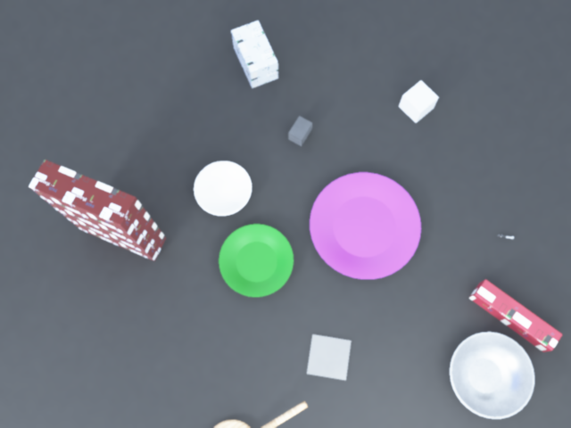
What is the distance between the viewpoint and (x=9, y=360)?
1.33m

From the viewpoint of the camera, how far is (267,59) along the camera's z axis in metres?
1.44

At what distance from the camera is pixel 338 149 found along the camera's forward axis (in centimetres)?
145.9

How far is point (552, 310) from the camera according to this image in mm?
1352

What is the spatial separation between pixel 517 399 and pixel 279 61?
0.92m

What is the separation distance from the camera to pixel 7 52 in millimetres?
1533

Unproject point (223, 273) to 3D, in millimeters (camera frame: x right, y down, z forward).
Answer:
(-133, 127, 1357)

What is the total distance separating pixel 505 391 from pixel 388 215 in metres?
0.44

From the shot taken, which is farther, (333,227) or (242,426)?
(333,227)

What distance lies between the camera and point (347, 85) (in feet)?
4.94

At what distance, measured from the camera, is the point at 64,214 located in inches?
50.21

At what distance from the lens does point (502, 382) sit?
1.31 metres

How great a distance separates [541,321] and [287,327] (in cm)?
52.3

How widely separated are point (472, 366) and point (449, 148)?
1.606ft

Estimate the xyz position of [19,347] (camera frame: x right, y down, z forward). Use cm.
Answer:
(-56.2, 28.2, 133.4)

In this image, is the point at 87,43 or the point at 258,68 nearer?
the point at 258,68

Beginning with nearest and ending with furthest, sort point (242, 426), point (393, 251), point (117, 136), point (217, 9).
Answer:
1. point (242, 426)
2. point (393, 251)
3. point (117, 136)
4. point (217, 9)
